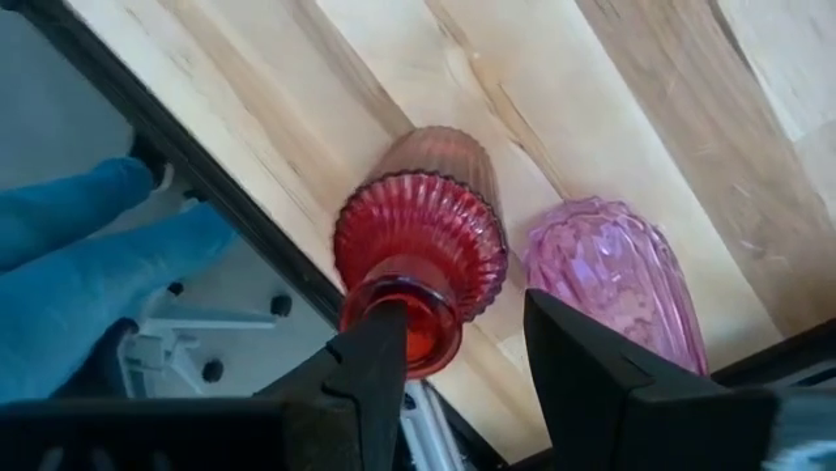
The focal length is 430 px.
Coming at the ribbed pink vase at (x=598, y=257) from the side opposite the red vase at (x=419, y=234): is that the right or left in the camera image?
right

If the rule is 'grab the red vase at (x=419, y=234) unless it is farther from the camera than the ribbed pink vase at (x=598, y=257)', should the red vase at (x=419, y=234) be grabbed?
yes

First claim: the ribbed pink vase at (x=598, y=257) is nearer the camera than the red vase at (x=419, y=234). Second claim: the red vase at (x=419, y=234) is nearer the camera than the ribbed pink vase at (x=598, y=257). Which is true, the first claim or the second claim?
the second claim

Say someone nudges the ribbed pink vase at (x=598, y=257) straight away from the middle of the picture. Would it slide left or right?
right

